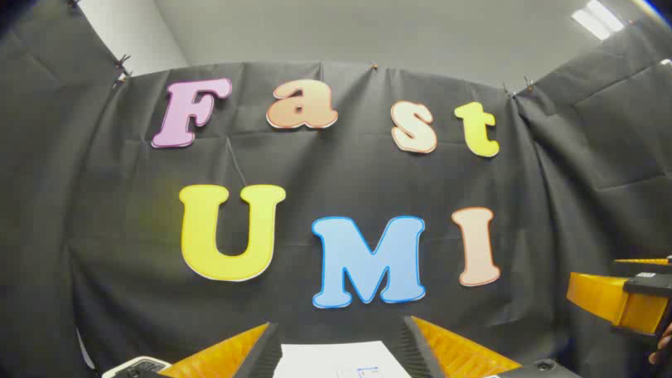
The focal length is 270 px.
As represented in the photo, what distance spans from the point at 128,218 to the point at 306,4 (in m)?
2.204

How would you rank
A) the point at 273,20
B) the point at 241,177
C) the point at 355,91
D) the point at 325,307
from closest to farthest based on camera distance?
the point at 325,307 → the point at 241,177 → the point at 355,91 → the point at 273,20

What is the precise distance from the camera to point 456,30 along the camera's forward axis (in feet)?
5.819

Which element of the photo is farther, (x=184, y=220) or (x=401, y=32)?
(x=401, y=32)

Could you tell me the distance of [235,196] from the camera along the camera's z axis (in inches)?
31.85

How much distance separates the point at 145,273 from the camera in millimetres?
646

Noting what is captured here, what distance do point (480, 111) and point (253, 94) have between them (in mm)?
1004

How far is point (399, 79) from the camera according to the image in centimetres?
107.1

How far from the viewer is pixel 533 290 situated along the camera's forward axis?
29.49 inches

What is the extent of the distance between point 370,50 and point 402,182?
1.915 m

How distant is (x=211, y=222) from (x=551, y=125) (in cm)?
145.9

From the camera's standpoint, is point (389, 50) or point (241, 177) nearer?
point (241, 177)

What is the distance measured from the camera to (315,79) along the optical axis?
102.1 cm

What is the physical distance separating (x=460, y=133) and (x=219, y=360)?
1141 mm

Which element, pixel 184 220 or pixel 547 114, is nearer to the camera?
pixel 184 220

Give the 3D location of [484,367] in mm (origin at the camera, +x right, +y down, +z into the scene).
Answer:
(66, 88, 77)

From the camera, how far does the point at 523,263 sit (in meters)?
0.808

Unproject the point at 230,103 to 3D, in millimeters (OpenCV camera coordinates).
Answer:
(-412, -388, 938)

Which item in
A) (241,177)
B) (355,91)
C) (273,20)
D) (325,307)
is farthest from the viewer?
(273,20)

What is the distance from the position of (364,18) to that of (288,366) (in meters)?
2.549

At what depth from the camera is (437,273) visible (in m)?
0.804

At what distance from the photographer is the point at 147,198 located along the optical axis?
743mm

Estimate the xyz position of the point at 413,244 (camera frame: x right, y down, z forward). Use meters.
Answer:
(0.255, 0.205, 0.831)
